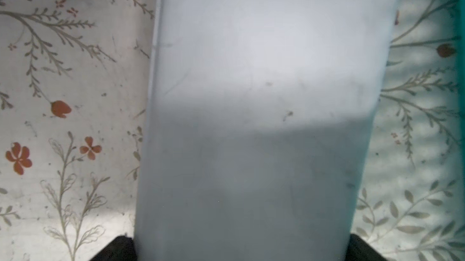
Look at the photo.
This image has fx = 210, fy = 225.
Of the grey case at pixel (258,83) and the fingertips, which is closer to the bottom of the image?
the fingertips
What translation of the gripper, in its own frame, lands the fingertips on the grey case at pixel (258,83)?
0.009 m to the right, 0.066 m up, 0.012 m forward
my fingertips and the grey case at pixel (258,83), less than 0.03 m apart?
no
